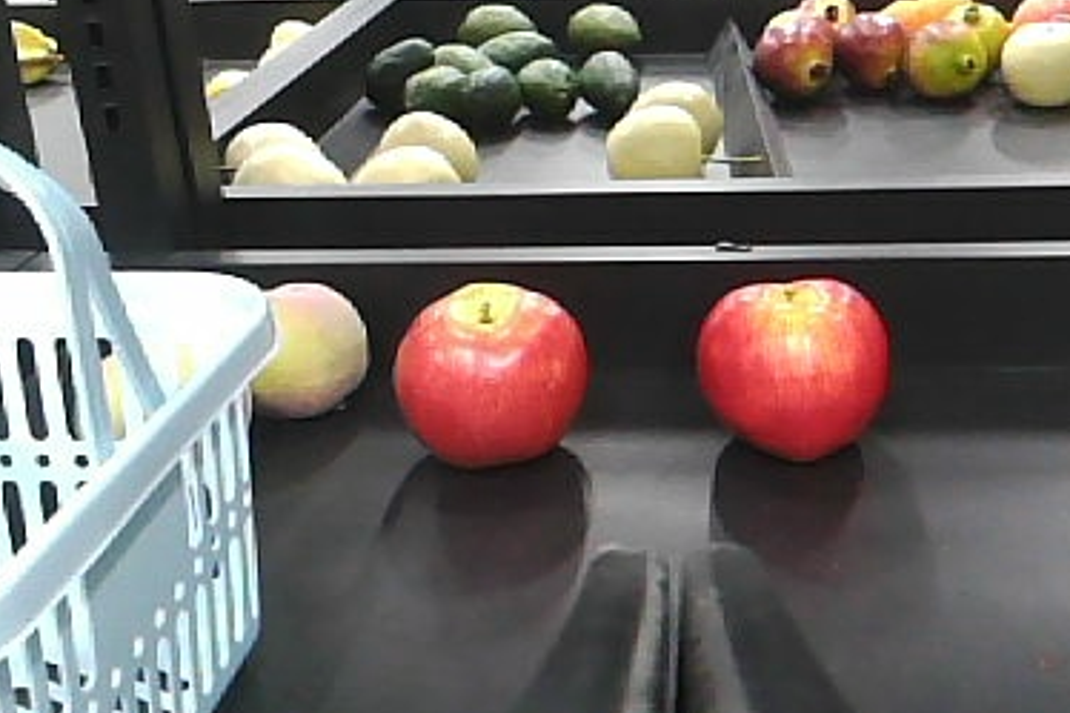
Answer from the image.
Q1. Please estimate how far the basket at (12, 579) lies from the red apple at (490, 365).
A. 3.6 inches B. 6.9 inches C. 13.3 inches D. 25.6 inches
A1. C

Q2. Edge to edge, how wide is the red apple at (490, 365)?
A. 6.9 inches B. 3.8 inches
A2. B

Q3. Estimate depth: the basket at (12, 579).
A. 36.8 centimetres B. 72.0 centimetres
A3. A

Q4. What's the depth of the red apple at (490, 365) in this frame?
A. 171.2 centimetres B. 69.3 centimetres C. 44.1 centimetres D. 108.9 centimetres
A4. B

